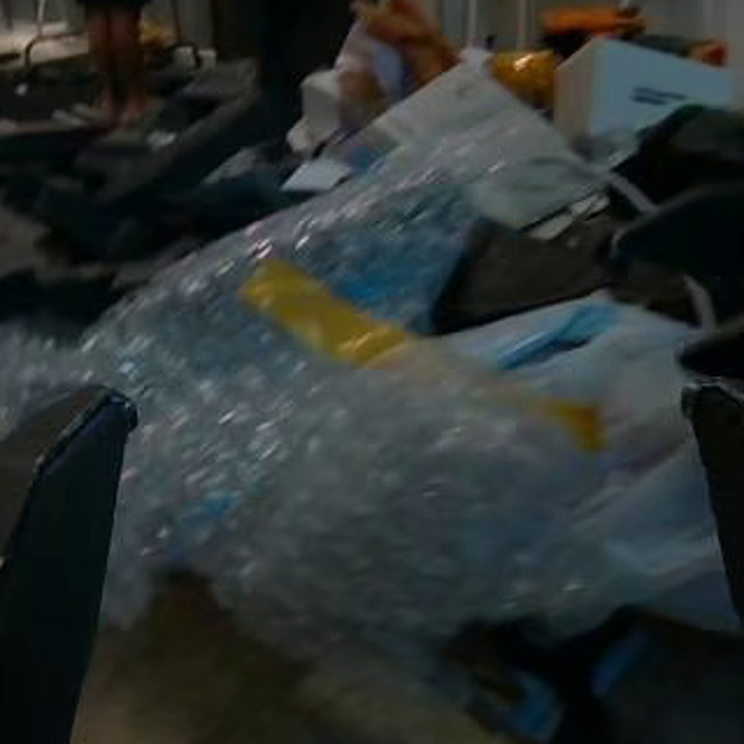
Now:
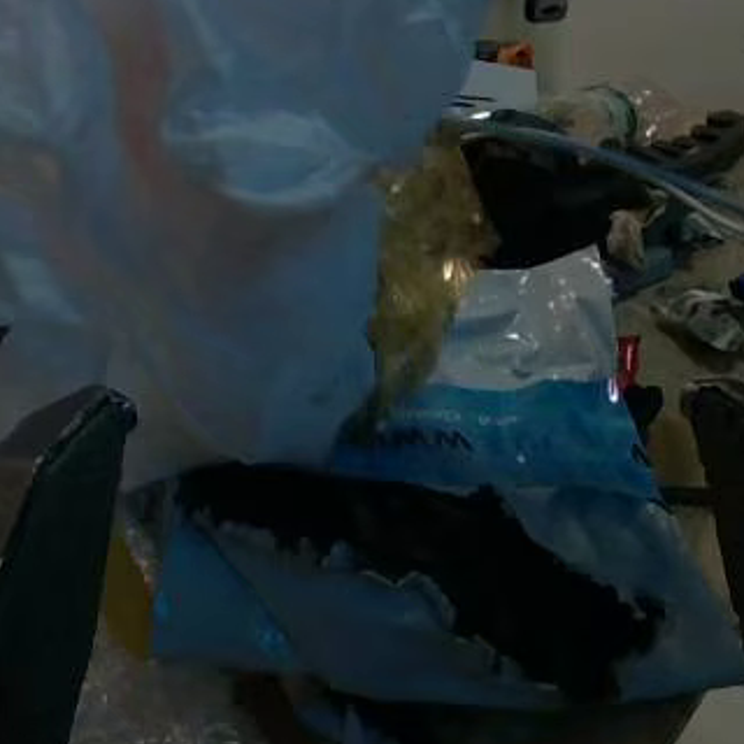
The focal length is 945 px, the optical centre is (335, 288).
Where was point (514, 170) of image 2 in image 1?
[725, 168]
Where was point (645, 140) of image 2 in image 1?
out of view
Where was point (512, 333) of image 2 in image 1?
hidden
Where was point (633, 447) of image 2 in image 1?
out of view
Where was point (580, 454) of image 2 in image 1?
out of view
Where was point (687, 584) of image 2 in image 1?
out of view
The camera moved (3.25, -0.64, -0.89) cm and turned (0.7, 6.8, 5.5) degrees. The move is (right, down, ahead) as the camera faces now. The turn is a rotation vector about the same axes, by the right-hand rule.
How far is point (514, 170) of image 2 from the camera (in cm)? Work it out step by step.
Same point in image 1: (725, 168)
Lens distortion: small
Without the rotation = (725, 168) rotated by (-0.7, -6.8, -5.5) degrees = (587, 154)
Parallax in x = 587 - 514 = 73 px
Pixels from centre = 587 - 335 = 252 px
Depth = (focal length · move right - pixels from centre · move ahead) / parallax = (945 · 3.25 - 252 · (-0.89)) / 73 = (3071.25 - (-224.28)) / 73 = 3295.53 / 73 = 45.1 cm
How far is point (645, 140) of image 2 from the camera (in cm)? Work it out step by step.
Same point in image 1: out of view, so can't triangulate
Depth ≈ 62.2 cm
